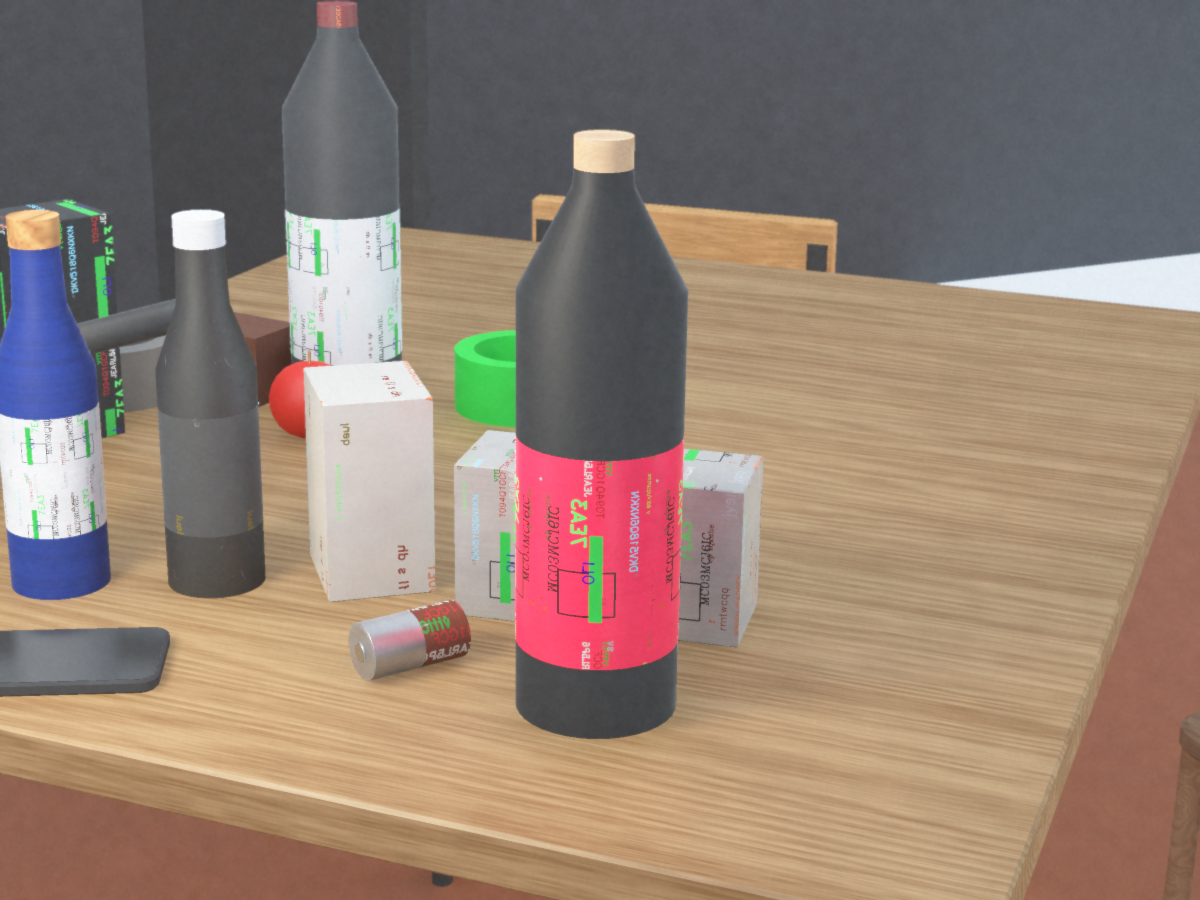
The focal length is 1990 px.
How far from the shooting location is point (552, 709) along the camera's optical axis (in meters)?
1.051

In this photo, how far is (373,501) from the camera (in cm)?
120.0

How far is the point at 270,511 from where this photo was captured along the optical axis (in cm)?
135.8

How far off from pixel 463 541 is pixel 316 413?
4.72 inches

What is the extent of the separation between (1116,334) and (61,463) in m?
1.016

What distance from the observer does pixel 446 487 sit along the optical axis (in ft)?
4.620

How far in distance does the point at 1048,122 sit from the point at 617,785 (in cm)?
505.4

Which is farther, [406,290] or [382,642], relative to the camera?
[406,290]

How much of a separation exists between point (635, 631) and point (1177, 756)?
2197mm

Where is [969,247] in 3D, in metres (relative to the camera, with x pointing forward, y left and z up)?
(5.772, -1.070, 0.586)

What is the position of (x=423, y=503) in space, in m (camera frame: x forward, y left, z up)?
(1.210, 0.107, -0.032)

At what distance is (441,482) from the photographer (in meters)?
1.418

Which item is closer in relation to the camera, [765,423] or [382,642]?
[382,642]

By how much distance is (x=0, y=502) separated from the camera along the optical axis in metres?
1.367

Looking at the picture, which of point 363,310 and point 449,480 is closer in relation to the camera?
point 449,480

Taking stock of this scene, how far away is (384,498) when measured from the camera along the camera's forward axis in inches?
47.30

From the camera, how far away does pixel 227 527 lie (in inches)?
47.43

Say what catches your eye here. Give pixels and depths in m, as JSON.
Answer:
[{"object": "bottle", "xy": [49, 426], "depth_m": 1.176}]
